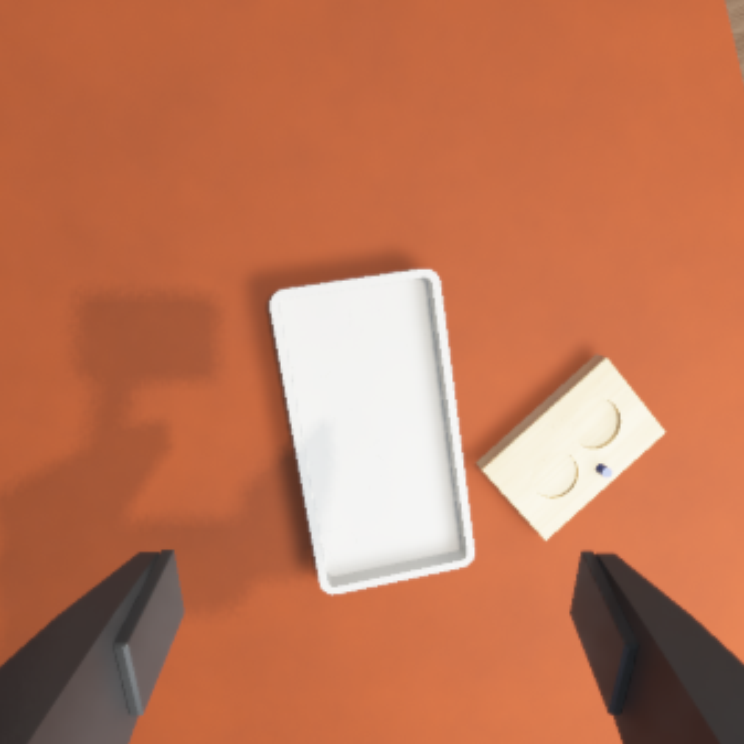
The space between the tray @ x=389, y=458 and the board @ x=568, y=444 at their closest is 0.4 in.
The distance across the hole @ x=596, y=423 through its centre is 1.2 in.
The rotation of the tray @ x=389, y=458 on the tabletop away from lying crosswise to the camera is 81 deg.
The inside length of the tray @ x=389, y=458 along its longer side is 6.3 in.
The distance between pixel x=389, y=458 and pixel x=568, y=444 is 4.0 in.
